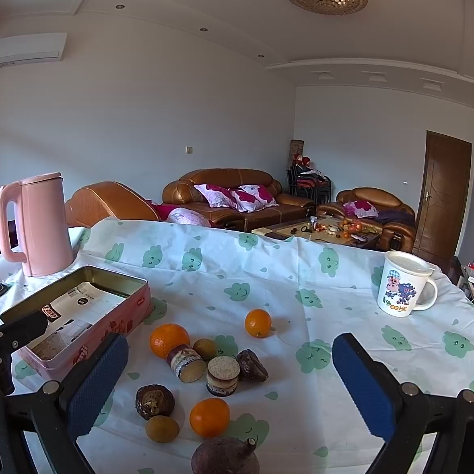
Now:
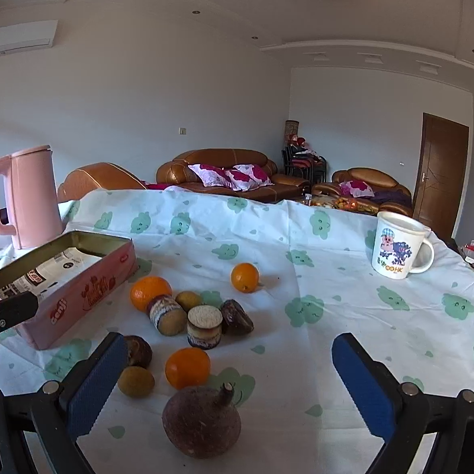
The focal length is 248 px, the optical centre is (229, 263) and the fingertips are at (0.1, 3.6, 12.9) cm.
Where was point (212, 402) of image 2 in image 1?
[237, 453]
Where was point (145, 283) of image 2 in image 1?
[165, 332]
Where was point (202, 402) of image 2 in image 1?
[229, 453]
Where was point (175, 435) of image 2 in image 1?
out of view
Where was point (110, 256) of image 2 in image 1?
[128, 300]
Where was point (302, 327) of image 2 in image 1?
[312, 373]
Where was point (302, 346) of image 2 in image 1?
[311, 392]
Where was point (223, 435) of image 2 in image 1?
out of view
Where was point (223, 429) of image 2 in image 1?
out of view
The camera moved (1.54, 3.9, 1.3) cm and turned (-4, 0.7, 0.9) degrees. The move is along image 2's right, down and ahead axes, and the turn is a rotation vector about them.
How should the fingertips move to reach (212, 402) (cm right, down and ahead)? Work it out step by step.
Same point in image 1: (237, 453)
Lens distortion: too large to triangulate
Depth by eye: about 12.7 cm
Right of the camera: about -1.0 cm
Down from the camera: about 8.1 cm
Offset = (right, down, depth) - fingertips = (-1.0, 8.1, 12.7) - (0.1, 3.6, 12.9) = (-1.1, 4.5, -0.2) cm
Between the fingers? no
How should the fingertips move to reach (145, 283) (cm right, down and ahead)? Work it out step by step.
Same point in image 1: (165, 332)
Lens distortion: too large to triangulate
Depth by eye: about 25.7 cm
Right of the camera: about -9.1 cm
Down from the camera: about 2.2 cm
Offset = (right, down, depth) - fingertips = (-9.1, 2.2, 25.7) - (0.1, 3.6, 12.9) = (-9.2, -1.4, 12.8) cm
Between the fingers? no
